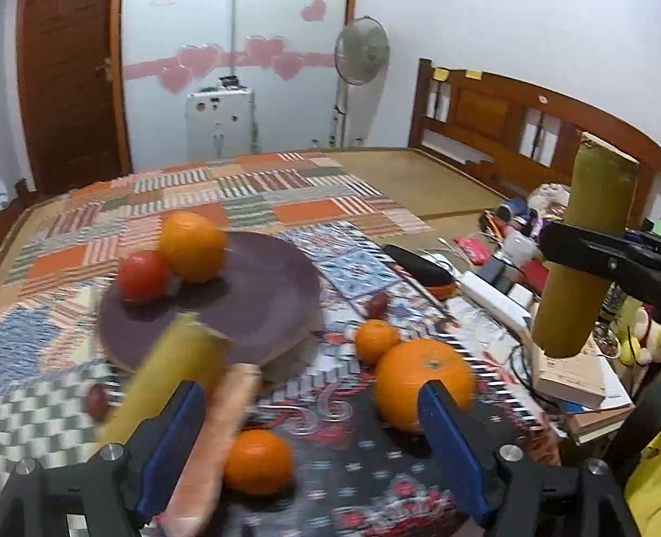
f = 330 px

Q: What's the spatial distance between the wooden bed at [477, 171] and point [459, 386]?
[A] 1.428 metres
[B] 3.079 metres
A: A
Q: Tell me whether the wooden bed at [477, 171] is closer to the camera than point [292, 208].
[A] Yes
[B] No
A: B
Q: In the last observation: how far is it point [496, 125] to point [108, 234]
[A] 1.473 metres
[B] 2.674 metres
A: A
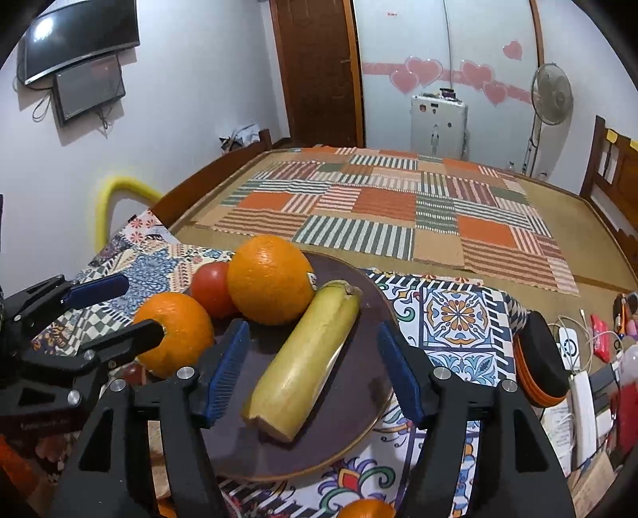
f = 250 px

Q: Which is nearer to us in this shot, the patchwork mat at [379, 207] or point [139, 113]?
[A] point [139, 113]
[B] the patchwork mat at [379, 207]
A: B
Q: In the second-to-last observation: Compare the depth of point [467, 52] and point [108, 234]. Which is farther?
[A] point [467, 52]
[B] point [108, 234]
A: A
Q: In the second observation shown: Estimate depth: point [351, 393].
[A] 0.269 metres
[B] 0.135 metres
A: B
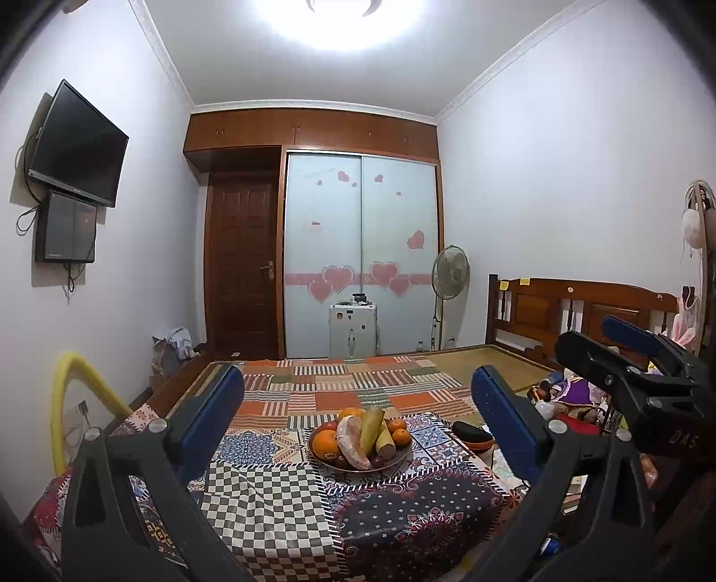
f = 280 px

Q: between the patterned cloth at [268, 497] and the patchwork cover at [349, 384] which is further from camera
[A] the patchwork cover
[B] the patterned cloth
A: A
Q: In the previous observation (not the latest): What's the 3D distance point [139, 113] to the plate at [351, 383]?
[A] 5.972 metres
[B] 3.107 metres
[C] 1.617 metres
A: C
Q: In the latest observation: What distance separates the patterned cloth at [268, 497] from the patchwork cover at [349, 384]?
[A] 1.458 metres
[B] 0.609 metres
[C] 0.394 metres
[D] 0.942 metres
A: D
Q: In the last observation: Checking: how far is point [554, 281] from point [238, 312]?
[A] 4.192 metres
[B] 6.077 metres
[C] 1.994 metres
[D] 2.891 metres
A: D
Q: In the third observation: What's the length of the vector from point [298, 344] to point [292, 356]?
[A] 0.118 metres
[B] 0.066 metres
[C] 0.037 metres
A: A
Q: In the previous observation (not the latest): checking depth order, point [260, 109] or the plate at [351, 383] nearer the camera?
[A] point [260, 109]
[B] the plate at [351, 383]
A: B
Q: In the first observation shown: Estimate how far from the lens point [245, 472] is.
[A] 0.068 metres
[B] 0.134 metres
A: B
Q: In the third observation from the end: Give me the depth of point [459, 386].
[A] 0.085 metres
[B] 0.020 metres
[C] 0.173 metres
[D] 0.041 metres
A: C
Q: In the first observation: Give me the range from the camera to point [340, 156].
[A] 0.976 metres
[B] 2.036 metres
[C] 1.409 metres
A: C
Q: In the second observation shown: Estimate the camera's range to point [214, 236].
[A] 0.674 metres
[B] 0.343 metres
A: A
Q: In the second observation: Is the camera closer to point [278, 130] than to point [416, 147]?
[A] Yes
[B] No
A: B
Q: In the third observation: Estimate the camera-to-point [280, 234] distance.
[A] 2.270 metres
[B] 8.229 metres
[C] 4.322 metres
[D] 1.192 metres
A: A
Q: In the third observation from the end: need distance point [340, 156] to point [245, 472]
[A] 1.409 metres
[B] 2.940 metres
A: A
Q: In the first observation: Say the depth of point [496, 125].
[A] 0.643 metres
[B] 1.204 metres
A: B
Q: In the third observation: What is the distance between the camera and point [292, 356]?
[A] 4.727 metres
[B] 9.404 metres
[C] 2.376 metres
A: C
